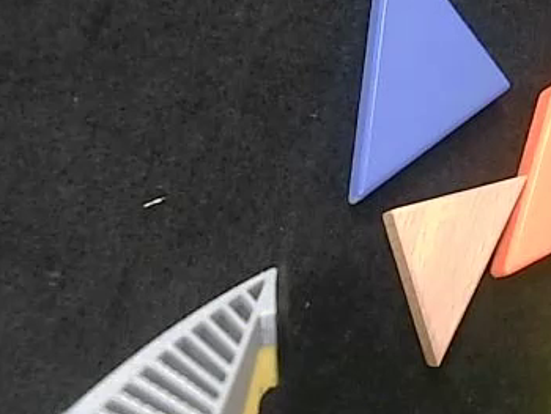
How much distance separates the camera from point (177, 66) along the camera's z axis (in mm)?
160

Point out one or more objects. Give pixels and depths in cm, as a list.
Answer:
- small wooden triangle (454,262): 16.0 cm

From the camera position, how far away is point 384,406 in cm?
15.5

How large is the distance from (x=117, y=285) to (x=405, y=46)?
0.08m

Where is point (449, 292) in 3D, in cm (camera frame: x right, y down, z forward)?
(3.8, 1.9, 15.7)

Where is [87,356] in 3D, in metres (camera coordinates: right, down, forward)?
(-0.038, 0.030, 0.148)

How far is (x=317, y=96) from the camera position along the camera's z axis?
0.537 feet

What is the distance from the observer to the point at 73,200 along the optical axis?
0.15 meters

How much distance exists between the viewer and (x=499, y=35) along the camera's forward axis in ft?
0.57

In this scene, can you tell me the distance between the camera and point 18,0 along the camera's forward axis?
15.8cm

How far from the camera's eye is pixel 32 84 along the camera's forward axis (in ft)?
0.51

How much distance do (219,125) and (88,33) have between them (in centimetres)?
3.4

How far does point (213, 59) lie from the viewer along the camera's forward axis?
6.36 inches

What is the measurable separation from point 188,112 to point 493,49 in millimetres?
76

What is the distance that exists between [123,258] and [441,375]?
0.07m
